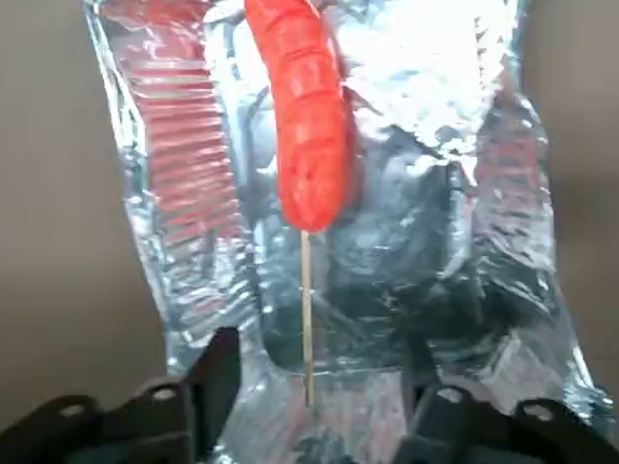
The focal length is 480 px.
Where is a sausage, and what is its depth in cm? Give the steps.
Pixel: (310, 126)
Edge pixels: (275, 105), (342, 93)
Size in the image = sqrt((342 - 275)**2 + (105 - 93)**2) = 68 px
Real size ~ 2.7 cm
Distance from the camera = focal length * real size / size in the image = 480 * 2.7 / 68 = 19.1 cm
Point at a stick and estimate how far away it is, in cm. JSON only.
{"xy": [306, 323], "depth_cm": 22.0}
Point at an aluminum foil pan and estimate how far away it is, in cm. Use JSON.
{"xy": [506, 238], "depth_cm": 17.3}
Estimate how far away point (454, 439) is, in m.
0.085
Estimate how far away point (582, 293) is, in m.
0.208
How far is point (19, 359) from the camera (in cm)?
24.4
